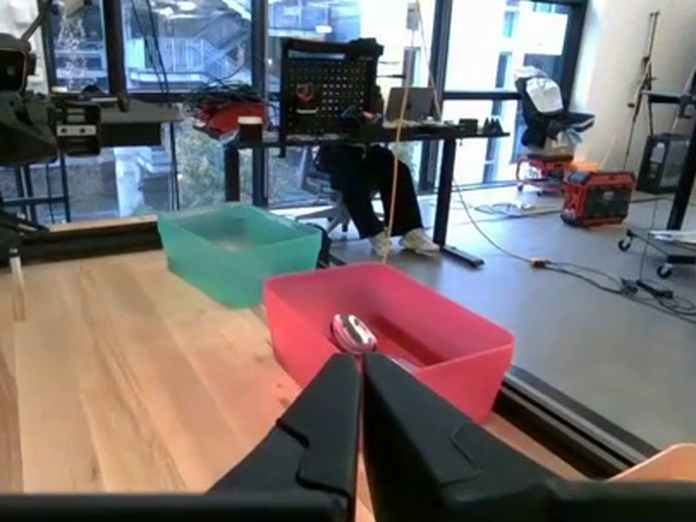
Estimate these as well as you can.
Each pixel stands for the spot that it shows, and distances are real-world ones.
[INFO] straight-line distance the point at x=79, y=54 to the point at x=140, y=512: 3.19 m
[INFO] deeper object, the point at x=653, y=121 vs the point at x=317, y=151: the point at x=653, y=121
[INFO] the point at x=616, y=162 distance to camera: 5.42 m
[INFO] distance from the point at x=317, y=151 to the point at x=653, y=121: 3.63 m
[INFO] the point at x=140, y=512 camera depth: 0.03 m
